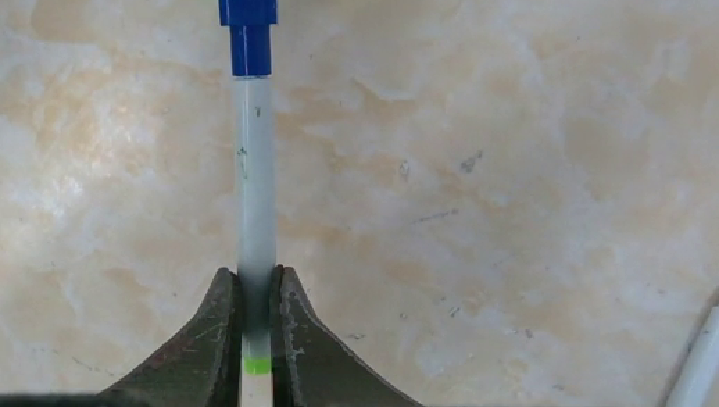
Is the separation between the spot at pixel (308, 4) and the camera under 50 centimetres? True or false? true
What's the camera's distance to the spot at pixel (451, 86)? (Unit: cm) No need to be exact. ~24 centimetres
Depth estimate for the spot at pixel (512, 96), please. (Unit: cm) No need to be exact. ~24 centimetres
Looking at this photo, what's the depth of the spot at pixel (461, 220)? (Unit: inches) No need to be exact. ~9 inches
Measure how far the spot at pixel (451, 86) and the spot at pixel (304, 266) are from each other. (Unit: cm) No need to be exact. ~9 centimetres
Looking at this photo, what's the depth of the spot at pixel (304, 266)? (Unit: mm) ~241 millimetres
